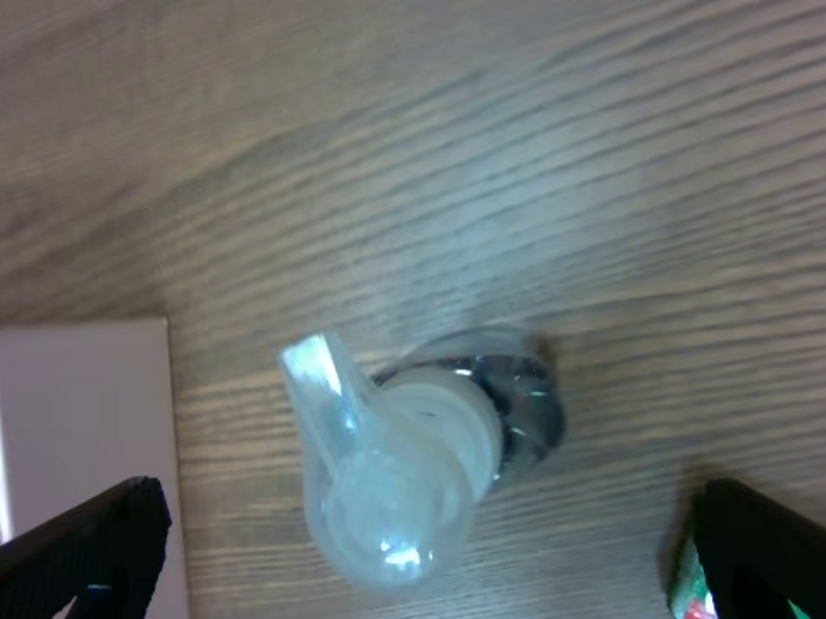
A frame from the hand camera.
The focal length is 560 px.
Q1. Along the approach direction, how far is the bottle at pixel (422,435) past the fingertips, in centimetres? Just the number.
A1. 2.8

